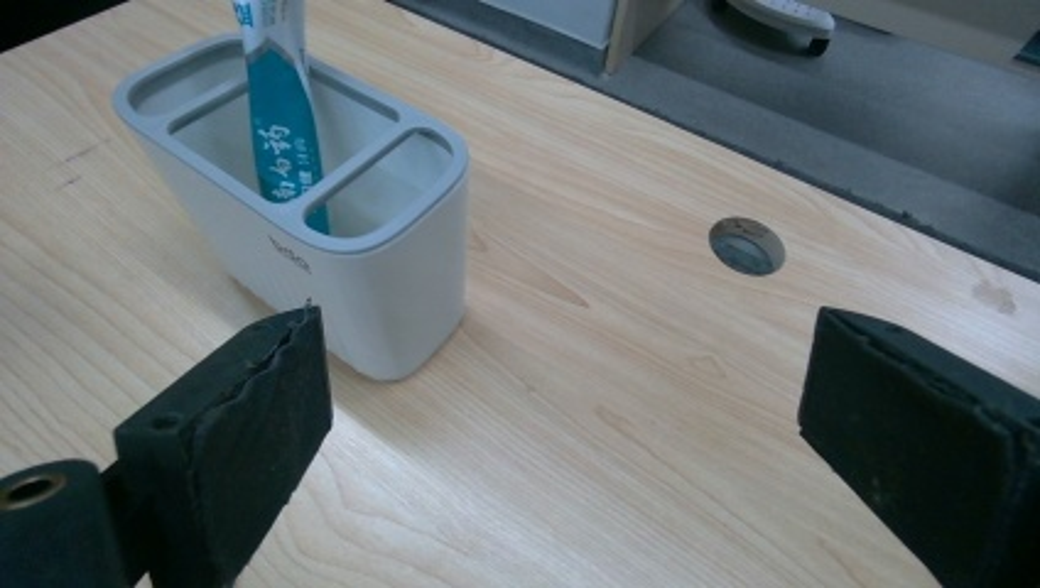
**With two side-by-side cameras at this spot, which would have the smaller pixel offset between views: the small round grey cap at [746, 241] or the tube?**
The small round grey cap

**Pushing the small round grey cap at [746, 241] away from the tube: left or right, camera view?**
Right

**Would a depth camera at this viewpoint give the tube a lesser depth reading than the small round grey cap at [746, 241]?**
Yes

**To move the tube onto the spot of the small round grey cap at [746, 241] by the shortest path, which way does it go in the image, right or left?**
Right

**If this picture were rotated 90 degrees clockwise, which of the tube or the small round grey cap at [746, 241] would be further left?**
The small round grey cap

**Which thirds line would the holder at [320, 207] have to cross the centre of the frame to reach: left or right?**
Right

